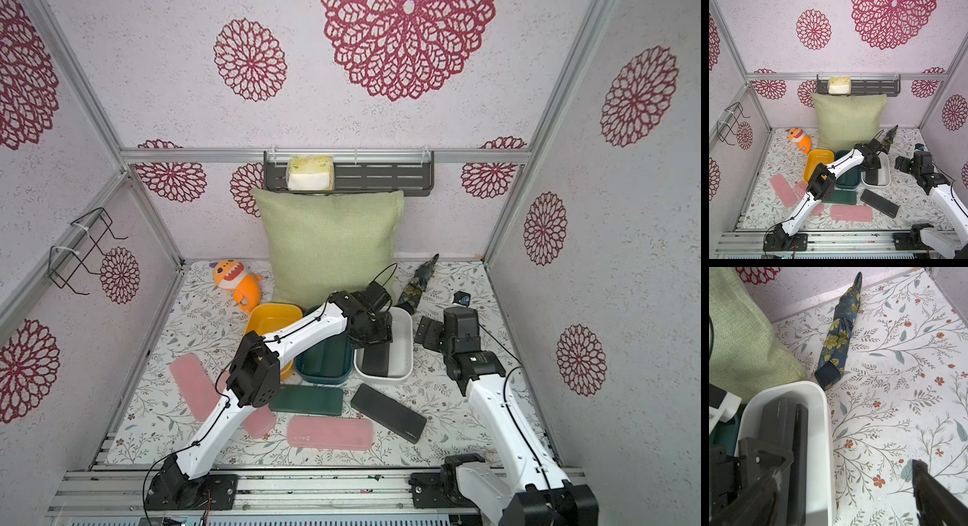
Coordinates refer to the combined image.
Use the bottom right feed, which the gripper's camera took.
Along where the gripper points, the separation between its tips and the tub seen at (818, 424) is 177 millimeters.
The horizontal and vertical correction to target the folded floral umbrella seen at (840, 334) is 17 millimeters to the left and 52 millimeters up.
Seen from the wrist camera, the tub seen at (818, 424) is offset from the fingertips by 60 millimeters to the left.
